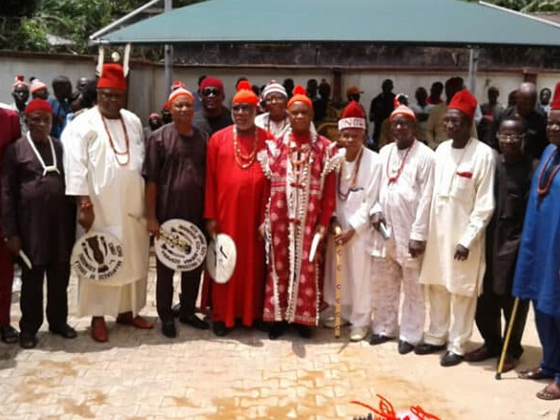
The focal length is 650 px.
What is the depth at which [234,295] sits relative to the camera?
207 inches

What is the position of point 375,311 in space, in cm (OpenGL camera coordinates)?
(76, -81, -525)

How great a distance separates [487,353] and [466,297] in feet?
1.75

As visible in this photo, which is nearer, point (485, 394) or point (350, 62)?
point (485, 394)

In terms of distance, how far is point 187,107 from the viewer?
4.99 m

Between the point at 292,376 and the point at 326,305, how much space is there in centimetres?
97

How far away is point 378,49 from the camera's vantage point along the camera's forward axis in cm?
1640

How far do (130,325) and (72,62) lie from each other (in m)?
8.70

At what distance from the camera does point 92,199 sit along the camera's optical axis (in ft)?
16.0

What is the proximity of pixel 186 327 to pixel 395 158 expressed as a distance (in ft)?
7.24

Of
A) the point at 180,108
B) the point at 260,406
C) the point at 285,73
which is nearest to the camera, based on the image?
the point at 260,406

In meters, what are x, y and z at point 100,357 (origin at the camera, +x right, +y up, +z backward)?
(-1.32, -1.09, -4.83)

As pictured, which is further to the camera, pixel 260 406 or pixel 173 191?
pixel 173 191

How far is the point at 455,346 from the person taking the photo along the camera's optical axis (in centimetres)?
485

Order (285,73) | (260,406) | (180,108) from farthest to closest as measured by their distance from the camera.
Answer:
1. (285,73)
2. (180,108)
3. (260,406)

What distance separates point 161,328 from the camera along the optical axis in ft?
17.7

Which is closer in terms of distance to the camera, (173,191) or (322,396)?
(322,396)

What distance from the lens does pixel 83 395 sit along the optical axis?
4.21 metres

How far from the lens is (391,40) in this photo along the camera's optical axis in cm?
743

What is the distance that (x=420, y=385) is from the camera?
450 centimetres

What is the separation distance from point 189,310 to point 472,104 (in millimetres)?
2806

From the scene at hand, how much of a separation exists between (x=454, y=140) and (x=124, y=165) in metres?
2.44

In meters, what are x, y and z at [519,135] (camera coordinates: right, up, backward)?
(1.60, 0.50, -4.37)
